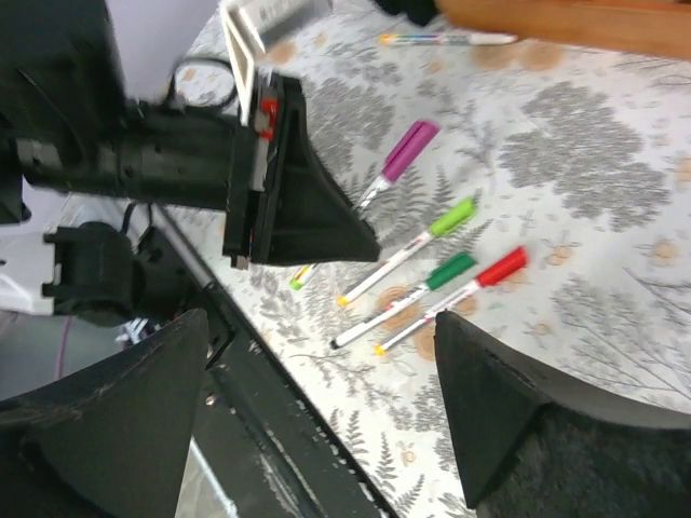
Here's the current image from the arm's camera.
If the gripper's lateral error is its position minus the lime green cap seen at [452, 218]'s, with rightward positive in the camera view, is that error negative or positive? Negative
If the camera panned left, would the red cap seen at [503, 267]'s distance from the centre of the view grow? Yes
